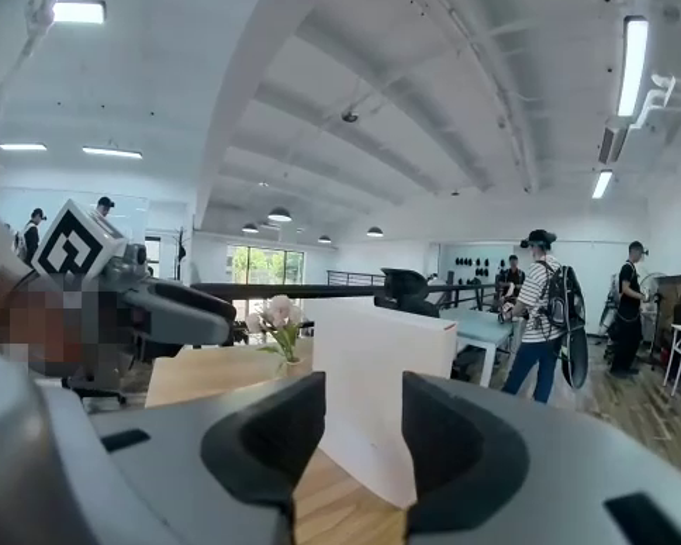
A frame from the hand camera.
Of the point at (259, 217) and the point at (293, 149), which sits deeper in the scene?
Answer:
The point at (259, 217)
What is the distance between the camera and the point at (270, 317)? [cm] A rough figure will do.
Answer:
53 cm
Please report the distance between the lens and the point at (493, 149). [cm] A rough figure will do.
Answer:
304 cm
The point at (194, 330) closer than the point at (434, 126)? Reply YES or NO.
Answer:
YES
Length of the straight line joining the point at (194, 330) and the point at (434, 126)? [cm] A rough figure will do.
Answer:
402 cm
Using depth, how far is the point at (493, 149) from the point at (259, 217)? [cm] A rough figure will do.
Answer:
601 cm
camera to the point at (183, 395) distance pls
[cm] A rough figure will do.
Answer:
48 cm
